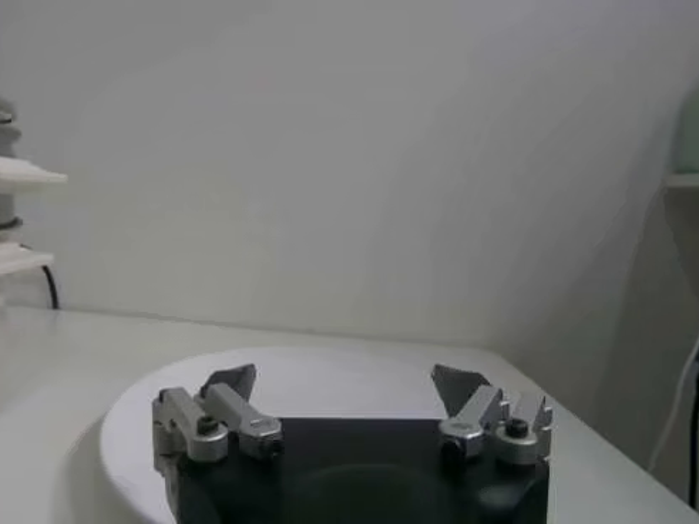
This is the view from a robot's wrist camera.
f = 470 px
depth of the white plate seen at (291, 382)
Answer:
Somewhere near 46.4 centimetres.
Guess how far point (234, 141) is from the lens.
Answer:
Approximately 62.5 centimetres.
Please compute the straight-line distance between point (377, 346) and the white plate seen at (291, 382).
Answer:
approx 22.3 centimetres
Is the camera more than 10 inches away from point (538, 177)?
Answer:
Yes.
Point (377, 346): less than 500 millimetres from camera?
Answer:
No.
